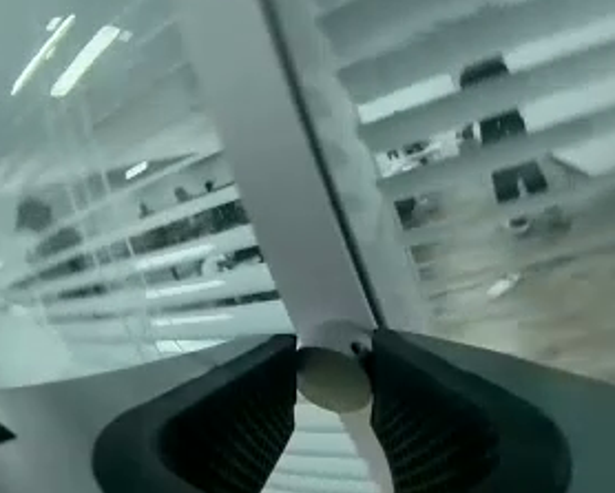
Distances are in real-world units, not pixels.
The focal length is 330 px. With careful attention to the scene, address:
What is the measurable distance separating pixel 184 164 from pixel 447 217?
138 millimetres

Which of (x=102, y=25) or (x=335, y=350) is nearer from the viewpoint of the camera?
(x=335, y=350)

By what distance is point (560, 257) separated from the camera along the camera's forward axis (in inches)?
4.44

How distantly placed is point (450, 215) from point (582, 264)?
0.193 feet

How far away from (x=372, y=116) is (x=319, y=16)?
4.4cm

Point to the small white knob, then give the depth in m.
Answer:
(330, 379), 0.116 m

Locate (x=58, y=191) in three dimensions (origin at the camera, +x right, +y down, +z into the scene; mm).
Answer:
(-198, -35, 233)

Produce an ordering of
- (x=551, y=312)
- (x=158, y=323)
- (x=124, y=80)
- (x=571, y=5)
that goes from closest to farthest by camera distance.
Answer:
(x=571, y=5) < (x=551, y=312) < (x=124, y=80) < (x=158, y=323)

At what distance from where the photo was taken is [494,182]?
0.366ft

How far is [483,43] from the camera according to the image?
0.090 meters

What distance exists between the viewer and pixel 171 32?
0.470 feet

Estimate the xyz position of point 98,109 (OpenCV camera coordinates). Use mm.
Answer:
(-136, -81, 184)

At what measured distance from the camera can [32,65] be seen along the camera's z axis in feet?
0.641

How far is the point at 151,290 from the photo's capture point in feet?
0.737

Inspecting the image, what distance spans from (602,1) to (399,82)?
0.082m

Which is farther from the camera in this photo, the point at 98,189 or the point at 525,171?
the point at 98,189

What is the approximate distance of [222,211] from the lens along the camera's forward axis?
176 mm

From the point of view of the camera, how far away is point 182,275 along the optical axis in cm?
20.6
